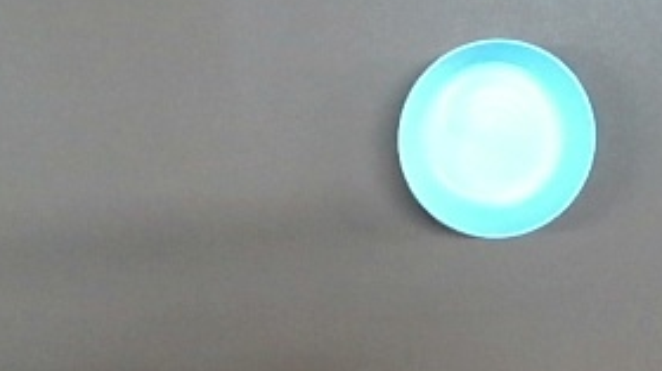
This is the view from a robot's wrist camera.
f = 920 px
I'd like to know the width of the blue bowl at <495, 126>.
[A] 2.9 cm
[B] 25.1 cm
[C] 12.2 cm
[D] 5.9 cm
[C] 12.2 cm
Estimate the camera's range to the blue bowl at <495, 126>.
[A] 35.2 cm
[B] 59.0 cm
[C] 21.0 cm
[B] 59.0 cm
